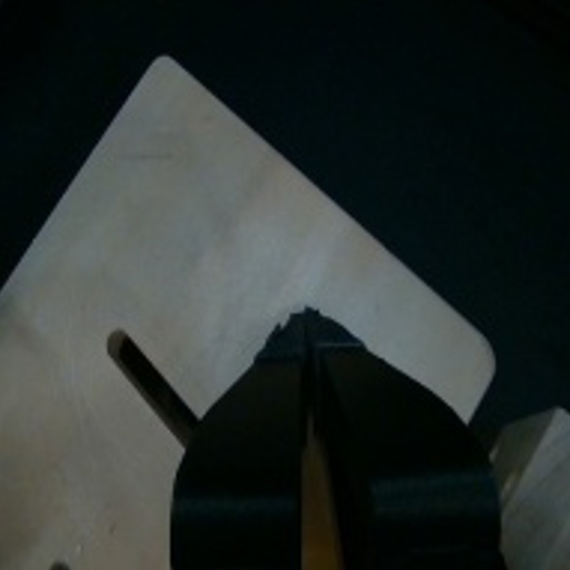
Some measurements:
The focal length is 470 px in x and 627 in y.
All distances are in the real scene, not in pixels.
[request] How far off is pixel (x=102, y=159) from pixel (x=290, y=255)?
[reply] 87 mm
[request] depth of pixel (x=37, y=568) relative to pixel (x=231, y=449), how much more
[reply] 77 mm
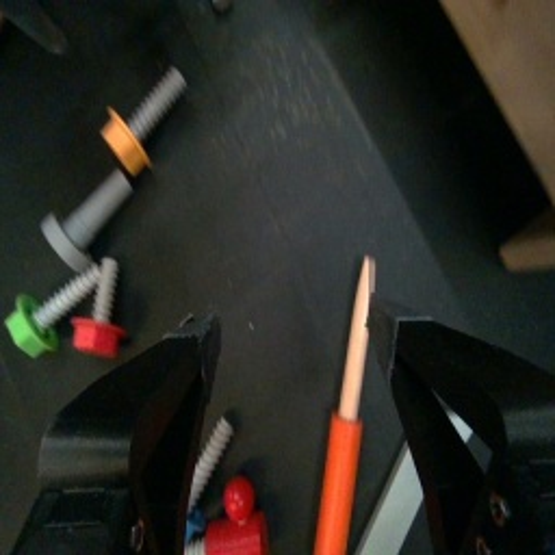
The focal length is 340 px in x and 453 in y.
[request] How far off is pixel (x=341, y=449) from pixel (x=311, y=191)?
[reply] 128 mm
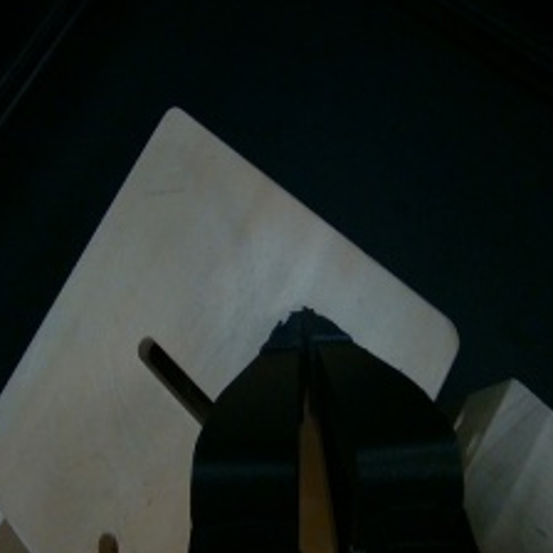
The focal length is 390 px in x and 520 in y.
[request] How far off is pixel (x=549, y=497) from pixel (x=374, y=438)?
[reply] 88 mm
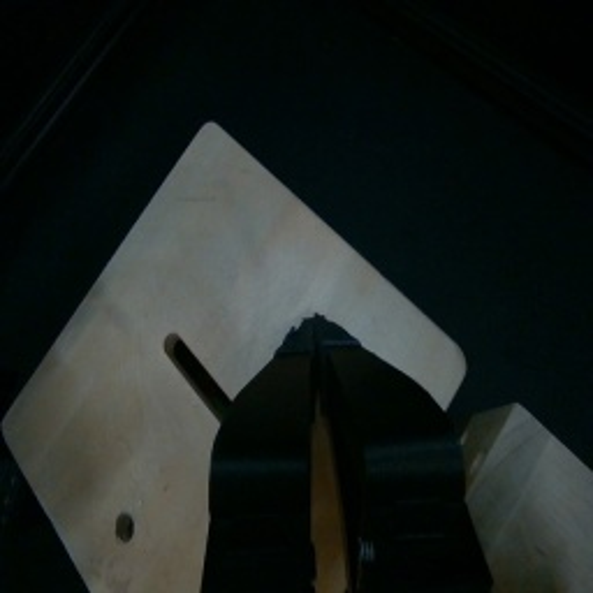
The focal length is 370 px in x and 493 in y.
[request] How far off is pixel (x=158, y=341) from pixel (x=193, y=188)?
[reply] 63 mm
